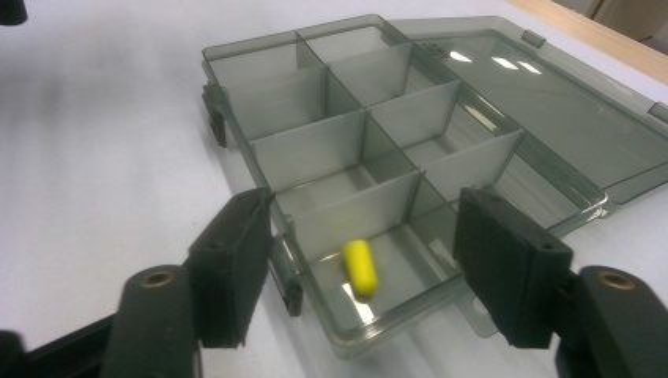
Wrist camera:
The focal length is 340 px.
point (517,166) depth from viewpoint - 206 millimetres
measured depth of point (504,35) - 309 millimetres
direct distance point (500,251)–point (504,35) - 302 millimetres
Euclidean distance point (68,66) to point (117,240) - 195 millimetres
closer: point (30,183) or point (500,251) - point (500,251)
